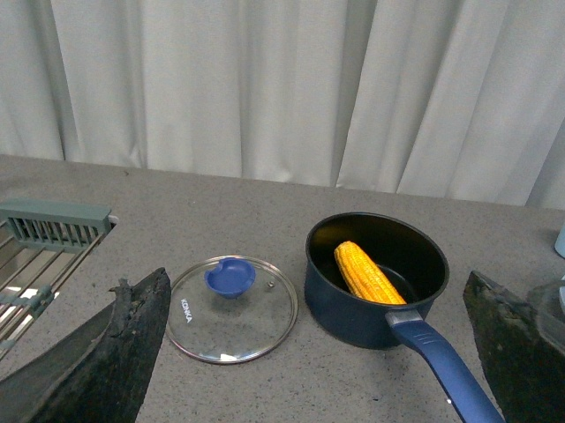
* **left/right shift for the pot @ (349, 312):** Right: 6.2cm.
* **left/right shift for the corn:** Right: 9.7cm.
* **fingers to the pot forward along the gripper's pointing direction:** 19.8cm.
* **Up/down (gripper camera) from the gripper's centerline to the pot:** Down.
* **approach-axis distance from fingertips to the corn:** 25.5cm.
